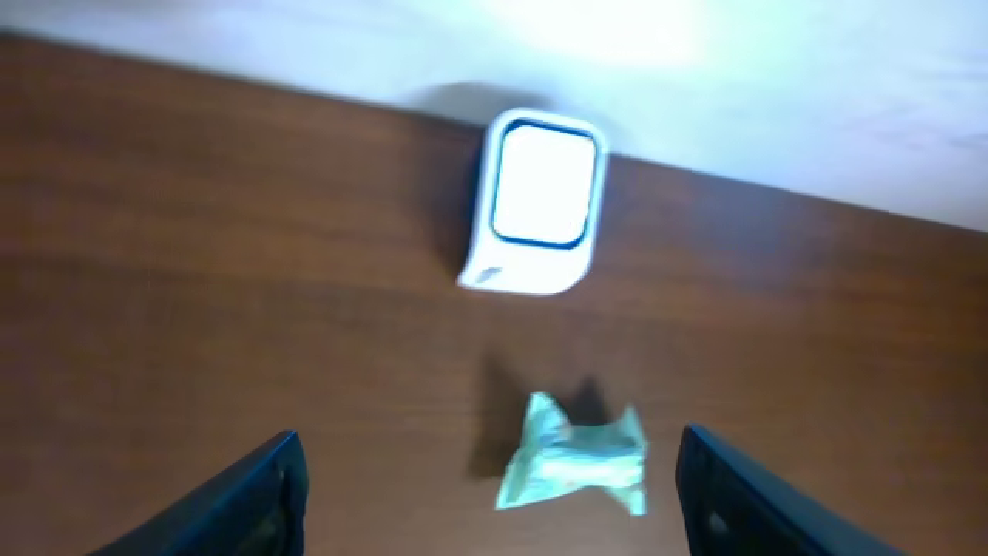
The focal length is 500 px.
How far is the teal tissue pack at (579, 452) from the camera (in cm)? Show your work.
Physical span ≈ 9.6 cm
Edges: (517, 450), (646, 456)
Apparent span = sqrt((646 - 517)^2 + (456 - 450)^2) = 129 px
Distance from the camera = focal length * physical span / apparent span = 500 * 9.6 / 129 = 37.2 cm
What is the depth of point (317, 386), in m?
0.36
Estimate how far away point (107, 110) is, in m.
0.35
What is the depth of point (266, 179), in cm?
37.1
